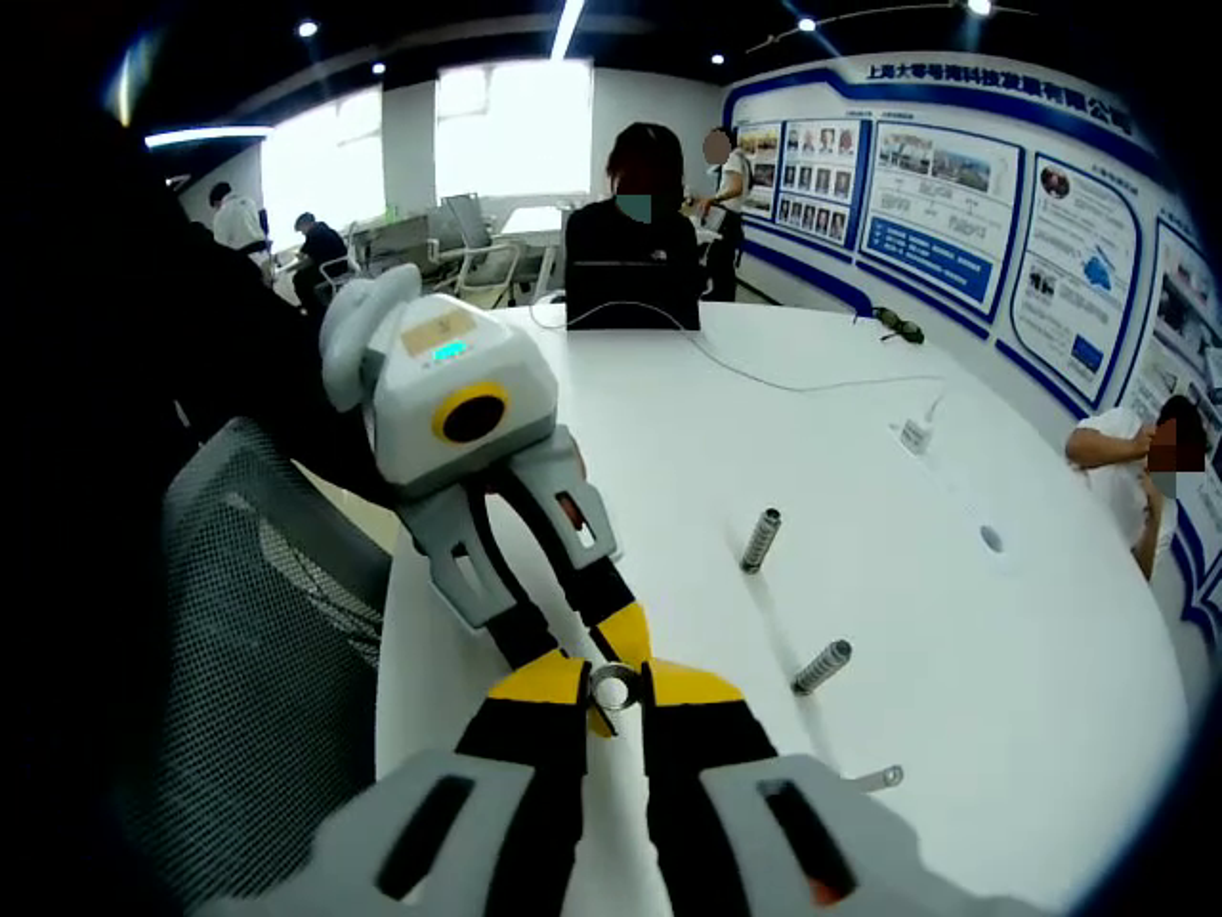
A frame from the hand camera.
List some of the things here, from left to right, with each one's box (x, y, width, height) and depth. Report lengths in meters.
gray mesh chair: [315, 250, 44, 58], 2.810 m
gray mesh chair: [414, 204, 52, 88], 3.112 m
gray mesh chair: [445, 195, 97, 111], 2.091 m
black laptop: [565, 262, 136, 69], 0.591 m
blue white poster board: [737, 122, 44, 98], 2.715 m
blue white poster board: [775, 120, 88, 126], 2.185 m
black sunglasses: [873, 308, 51, 36], 0.761 m
white power adapter: [899, 392, 46, 63], 0.399 m

